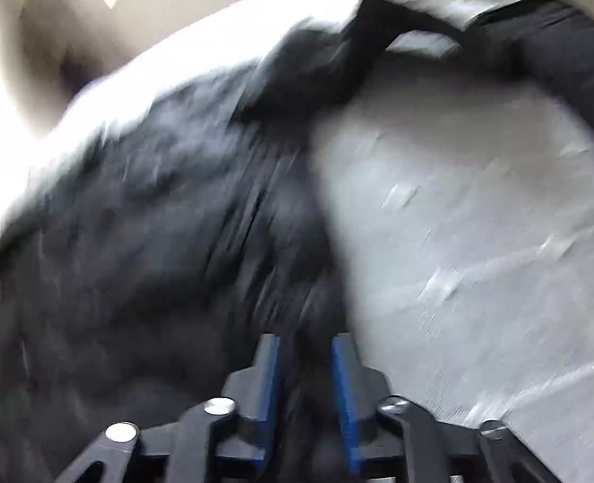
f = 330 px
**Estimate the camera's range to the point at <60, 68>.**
The camera is 1628 millimetres from the point at <60, 68>.

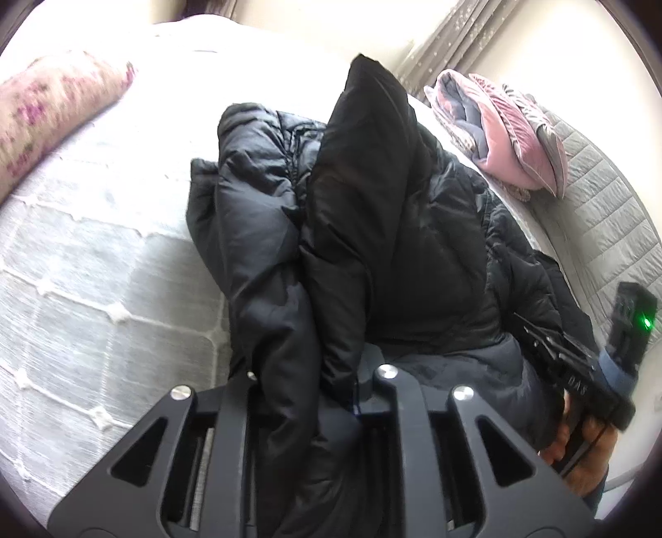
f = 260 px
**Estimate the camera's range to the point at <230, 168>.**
The camera is 110 millimetres from the point at <230, 168>.

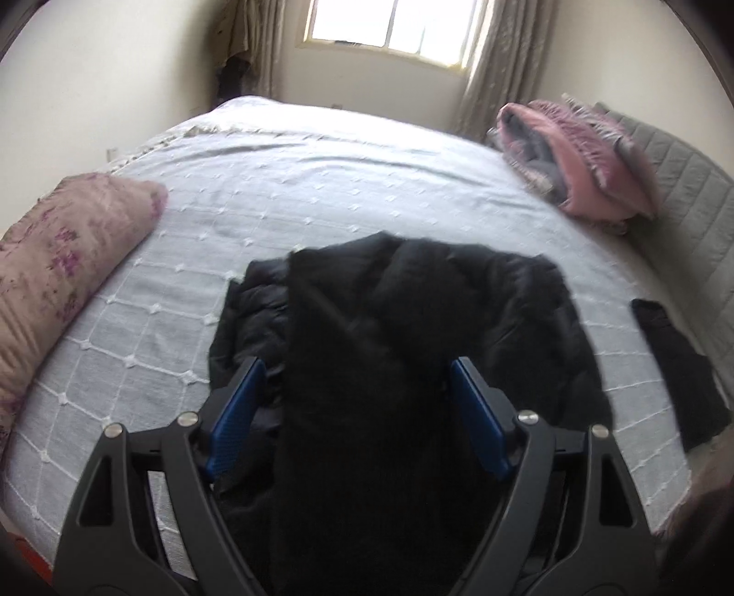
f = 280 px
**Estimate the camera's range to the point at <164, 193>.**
The camera is 351 millimetres from the point at <164, 193>.

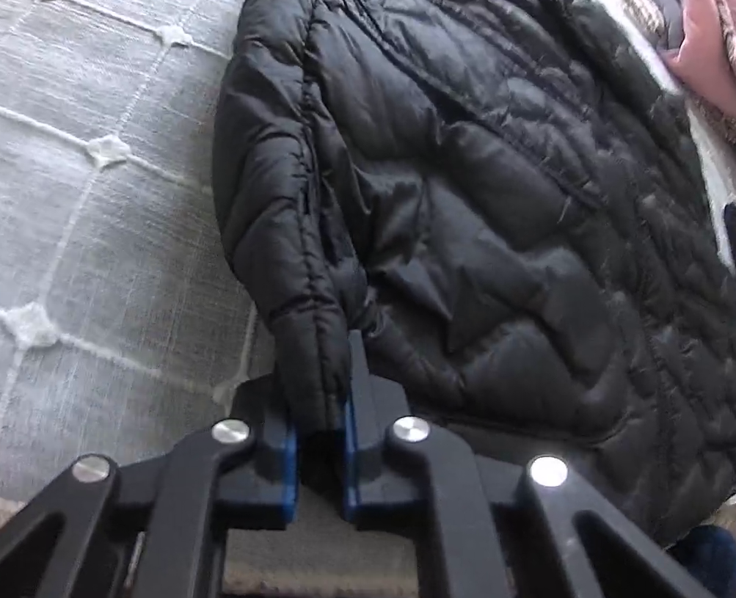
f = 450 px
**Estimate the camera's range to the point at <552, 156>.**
The camera is 235 millimetres from the point at <552, 156>.

